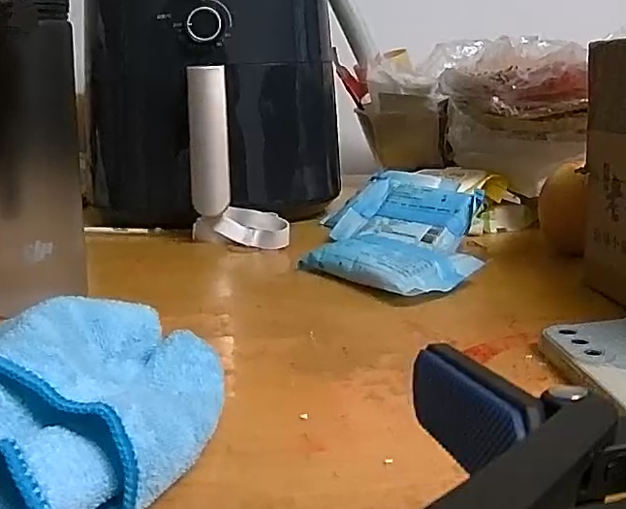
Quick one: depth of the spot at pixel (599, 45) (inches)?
approximately 17.2 inches
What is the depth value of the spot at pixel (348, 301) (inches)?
approximately 18.5 inches
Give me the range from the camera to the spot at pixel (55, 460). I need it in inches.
approximately 8.0 inches
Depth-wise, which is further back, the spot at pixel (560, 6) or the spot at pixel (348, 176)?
the spot at pixel (560, 6)
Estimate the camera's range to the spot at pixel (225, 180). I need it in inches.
approximately 24.4 inches
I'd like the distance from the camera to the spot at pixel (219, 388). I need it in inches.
approximately 12.2 inches
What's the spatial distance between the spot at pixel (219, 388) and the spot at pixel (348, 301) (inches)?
approximately 6.9 inches
